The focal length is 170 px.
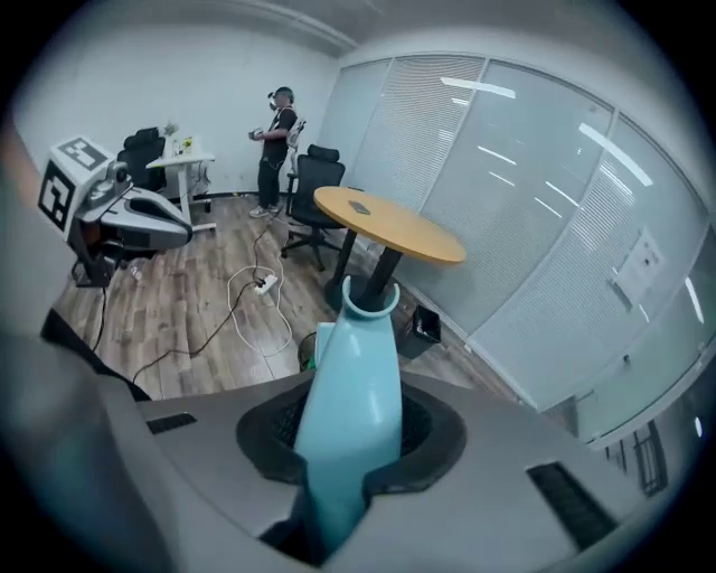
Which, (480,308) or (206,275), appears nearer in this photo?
(206,275)

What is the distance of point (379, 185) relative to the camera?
1.668m

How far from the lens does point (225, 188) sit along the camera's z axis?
2056mm

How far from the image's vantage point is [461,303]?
4.440ft

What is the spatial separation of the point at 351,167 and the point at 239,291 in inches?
74.73

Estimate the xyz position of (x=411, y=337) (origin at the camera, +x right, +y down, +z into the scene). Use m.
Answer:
(0.351, 0.333, 0.990)

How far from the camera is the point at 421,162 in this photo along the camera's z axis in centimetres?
127.4

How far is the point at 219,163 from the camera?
178.2 centimetres

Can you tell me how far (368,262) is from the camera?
74.45 inches

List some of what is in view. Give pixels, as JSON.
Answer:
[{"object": "pan", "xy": [324, 341]}]

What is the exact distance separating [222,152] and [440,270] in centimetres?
328.2

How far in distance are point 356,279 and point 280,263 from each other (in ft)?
2.348

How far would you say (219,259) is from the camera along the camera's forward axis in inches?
47.98

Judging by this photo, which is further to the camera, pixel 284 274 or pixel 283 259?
pixel 283 259

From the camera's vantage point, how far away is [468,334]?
1.352 m

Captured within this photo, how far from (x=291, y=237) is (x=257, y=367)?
1.375 meters

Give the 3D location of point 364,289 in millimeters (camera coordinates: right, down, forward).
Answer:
(87, 49, 1528)

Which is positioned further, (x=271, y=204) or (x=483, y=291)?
(x=271, y=204)
